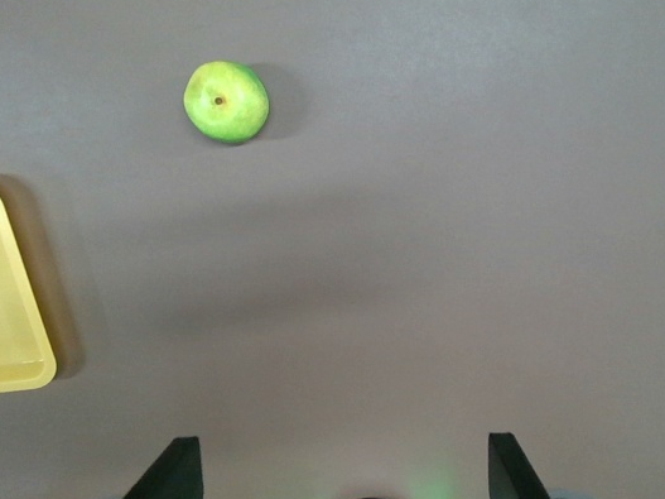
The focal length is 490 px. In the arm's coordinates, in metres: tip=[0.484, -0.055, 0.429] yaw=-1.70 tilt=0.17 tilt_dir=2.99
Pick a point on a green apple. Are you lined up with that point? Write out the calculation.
Green apple: at (225, 94)
Going straight down, the gripper lands at: (365, 213)
Error right in the picture ≈ -0.134 m
Error up in the picture ≈ 0.133 m
Picture right, in the arm's axes = (cos(yaw), sin(yaw)) = (cos(-1.70), sin(-1.70)) = (-0.129, -0.992)
Picture up, in the arm's axes = (-sin(yaw), cos(yaw)) = (0.992, -0.129)
Move = error right × picture right + error up × picture up = -0.134 × (-0.129, -0.992) + 0.133 × (0.992, -0.129) = (0.149, 0.116) m
New position = tip + move = (0.484, -0.055) + (0.149, 0.116) = (0.633, 0.061) m
Length of the move = √(0.149² + 0.116²) = 0.189 m
Lined up (within 0.02 m)? 0.189 ≥ 0.02, so no
